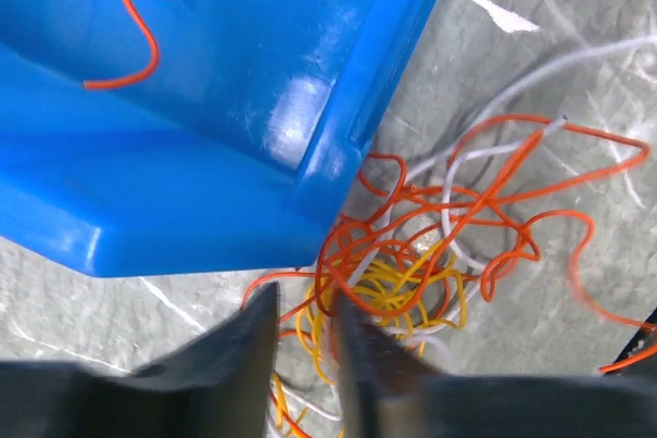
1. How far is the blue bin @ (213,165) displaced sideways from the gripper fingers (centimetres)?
3.2 left
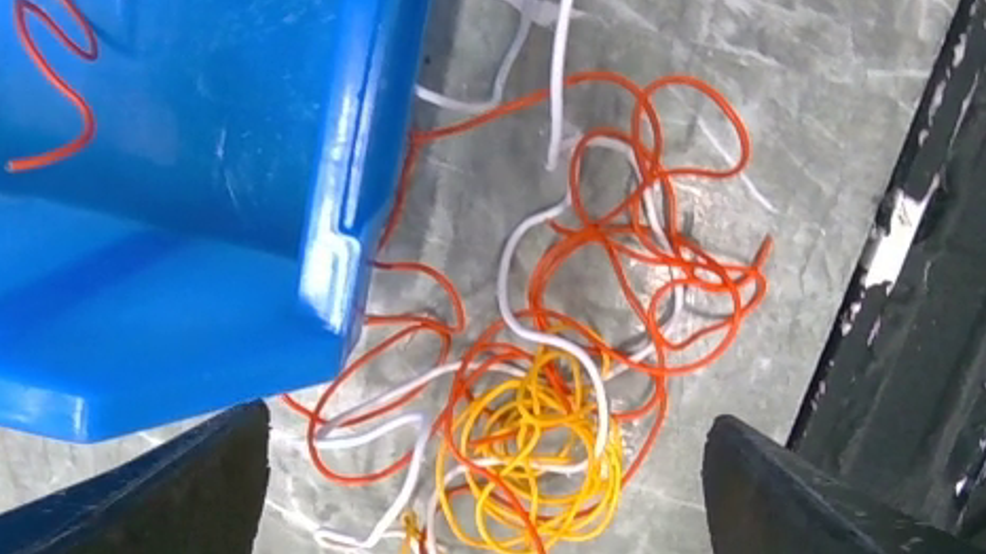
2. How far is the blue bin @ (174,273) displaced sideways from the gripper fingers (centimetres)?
8.8 left
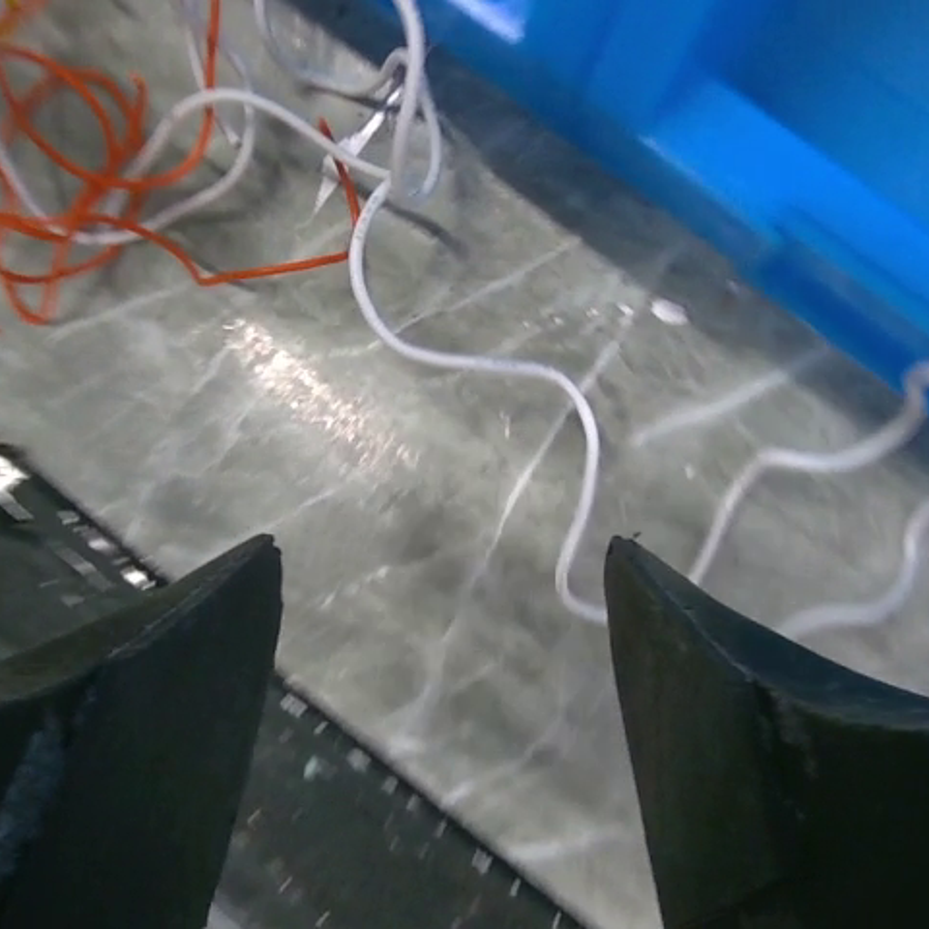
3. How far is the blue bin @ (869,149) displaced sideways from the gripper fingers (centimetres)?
9.4 right
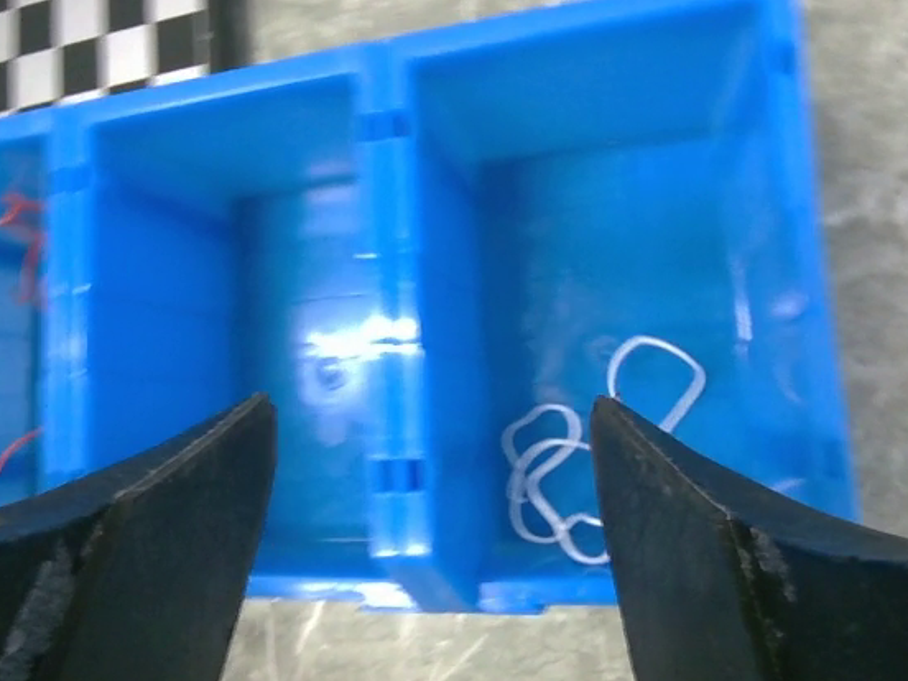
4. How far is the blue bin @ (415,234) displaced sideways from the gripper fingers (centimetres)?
1.1 left
